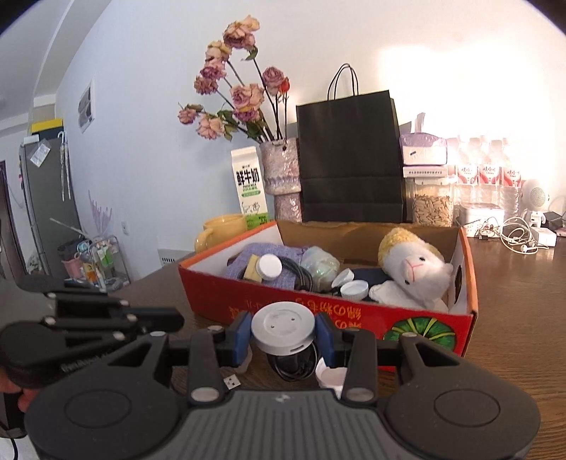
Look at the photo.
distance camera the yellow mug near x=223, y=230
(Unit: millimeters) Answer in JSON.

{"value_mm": 517}

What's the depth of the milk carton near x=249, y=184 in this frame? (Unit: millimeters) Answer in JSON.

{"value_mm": 676}

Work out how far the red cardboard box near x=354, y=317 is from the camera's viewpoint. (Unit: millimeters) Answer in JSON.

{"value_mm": 195}

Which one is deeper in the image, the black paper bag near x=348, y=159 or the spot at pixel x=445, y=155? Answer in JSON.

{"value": "black paper bag near x=348, y=159"}

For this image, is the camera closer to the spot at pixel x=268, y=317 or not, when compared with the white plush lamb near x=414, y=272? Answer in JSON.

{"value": true}

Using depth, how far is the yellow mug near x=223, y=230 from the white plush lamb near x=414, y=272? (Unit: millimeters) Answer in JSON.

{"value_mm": 384}

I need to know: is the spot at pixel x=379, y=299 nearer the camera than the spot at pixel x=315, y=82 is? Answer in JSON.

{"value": true}

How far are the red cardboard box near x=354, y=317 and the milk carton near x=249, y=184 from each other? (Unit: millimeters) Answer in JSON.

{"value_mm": 554}

